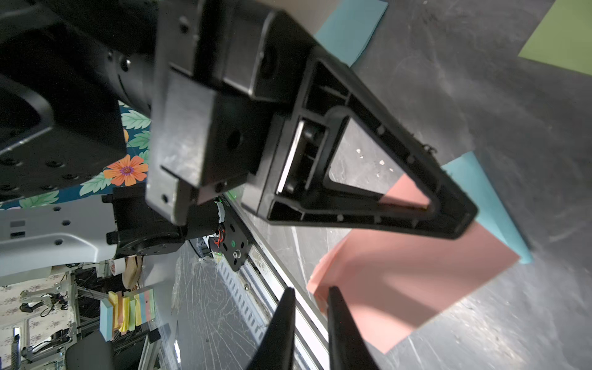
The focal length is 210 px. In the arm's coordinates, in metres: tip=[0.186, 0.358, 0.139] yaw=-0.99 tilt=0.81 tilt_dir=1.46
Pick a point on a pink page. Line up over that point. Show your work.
Pink page: at (401, 276)
Where the gripper would land: (320, 289)
Gap right in the picture: about 0.034 m
Gap up in the picture: about 0.010 m
Picture right, in the arm's axes = (cos(yaw), sin(yaw)) = (cos(-0.99), sin(-0.99)) = (0.549, -0.836)
Picture up, in the arm's axes = (-sin(yaw), cos(yaw)) = (0.836, 0.549)
Move = gap right * picture right + gap up * picture up = 0.034 * (0.549, -0.836) + 0.010 * (0.836, 0.549) = (0.027, -0.023) m
Target = tip + move = (0.186, 0.358) + (0.027, -0.023) = (0.213, 0.335) m
Distance to move = sqrt(0.027^2 + (-0.023)^2) = 0.035 m
Already lined up (within 0.02 m)? 0.035 >= 0.02, so no
